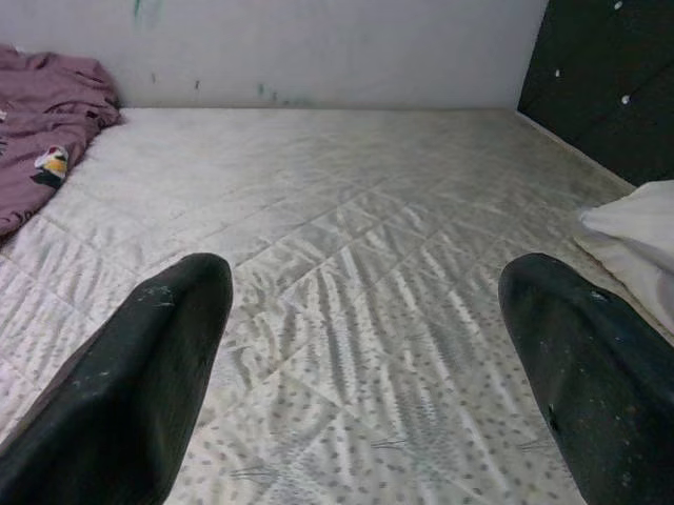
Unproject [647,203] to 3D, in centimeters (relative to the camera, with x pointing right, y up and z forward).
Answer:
(48.1, 7.7, 66.6)

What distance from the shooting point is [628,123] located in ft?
3.172

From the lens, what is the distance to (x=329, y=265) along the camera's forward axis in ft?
2.190

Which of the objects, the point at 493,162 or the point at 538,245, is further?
the point at 493,162

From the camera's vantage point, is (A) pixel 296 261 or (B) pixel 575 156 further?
(B) pixel 575 156

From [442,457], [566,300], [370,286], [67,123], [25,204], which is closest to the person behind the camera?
[566,300]

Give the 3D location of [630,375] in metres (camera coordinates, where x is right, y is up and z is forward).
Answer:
(0.042, -0.018, 0.061)

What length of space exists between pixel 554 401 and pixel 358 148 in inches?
39.71

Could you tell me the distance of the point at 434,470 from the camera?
41.6 cm

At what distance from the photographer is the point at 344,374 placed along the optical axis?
50.2cm

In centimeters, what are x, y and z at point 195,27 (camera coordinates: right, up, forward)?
(-38.1, 59.5, 112.4)

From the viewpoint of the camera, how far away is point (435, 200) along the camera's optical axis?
85.9cm

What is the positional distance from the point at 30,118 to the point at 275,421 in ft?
3.056

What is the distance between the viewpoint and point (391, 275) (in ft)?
2.155

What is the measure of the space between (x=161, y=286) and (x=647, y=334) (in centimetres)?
8.1

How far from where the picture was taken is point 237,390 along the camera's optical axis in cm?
47.6

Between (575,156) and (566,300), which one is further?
(575,156)

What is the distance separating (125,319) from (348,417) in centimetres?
42.3

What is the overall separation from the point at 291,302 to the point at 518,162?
0.733 m

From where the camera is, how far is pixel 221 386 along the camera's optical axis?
0.479 m

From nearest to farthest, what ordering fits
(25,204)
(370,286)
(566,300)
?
(566,300)
(370,286)
(25,204)

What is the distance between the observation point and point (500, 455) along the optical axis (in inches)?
17.04

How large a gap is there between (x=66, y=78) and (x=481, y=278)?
1.082 m
